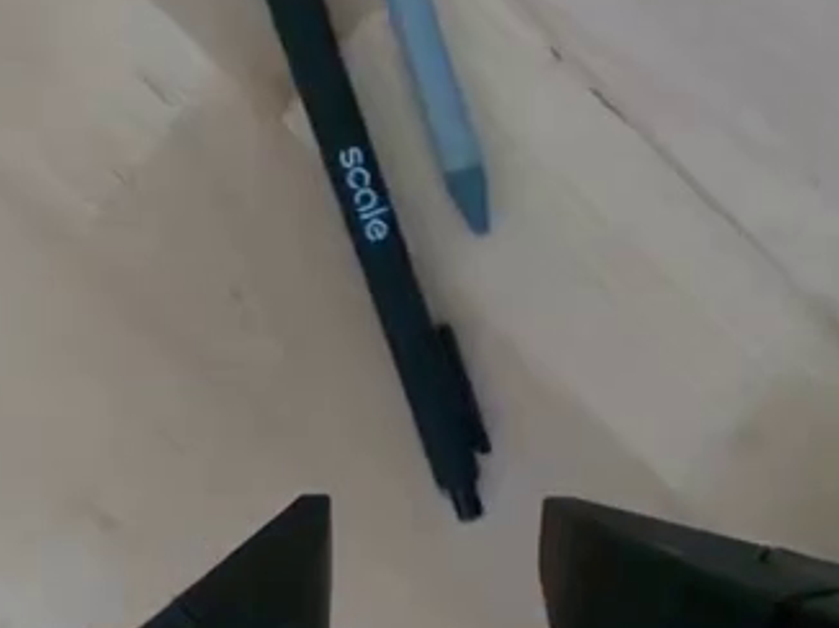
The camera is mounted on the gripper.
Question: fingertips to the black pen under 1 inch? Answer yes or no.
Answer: no

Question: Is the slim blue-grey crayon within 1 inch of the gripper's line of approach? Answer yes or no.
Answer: no

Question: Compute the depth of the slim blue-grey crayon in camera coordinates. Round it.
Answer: 6 inches

